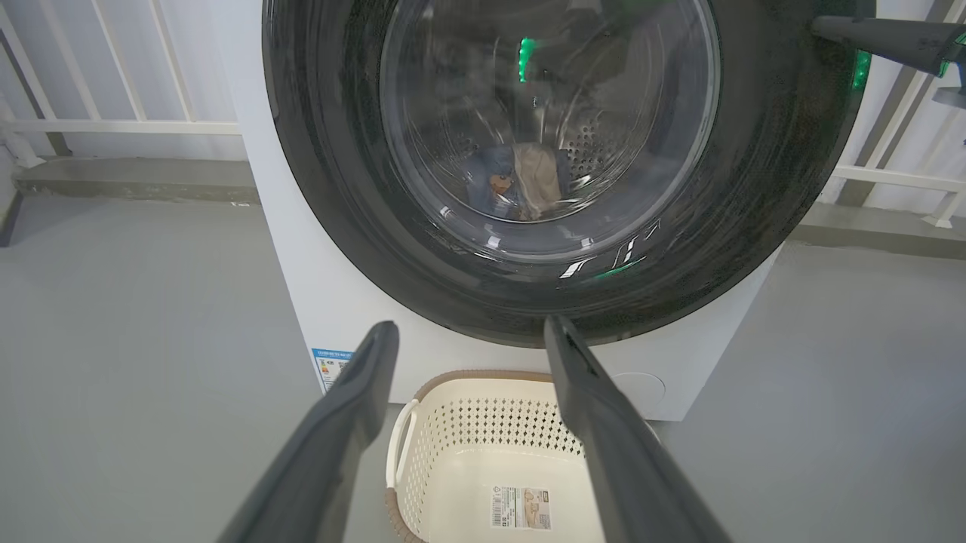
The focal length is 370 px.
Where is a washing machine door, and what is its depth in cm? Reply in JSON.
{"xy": [755, 189], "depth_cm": 30.9}
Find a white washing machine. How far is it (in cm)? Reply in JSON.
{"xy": [320, 282], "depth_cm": 43.7}
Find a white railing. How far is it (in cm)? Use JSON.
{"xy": [114, 124], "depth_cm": 99.5}
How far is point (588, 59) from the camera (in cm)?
30.9
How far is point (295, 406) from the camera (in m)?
0.556
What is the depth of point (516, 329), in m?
0.405
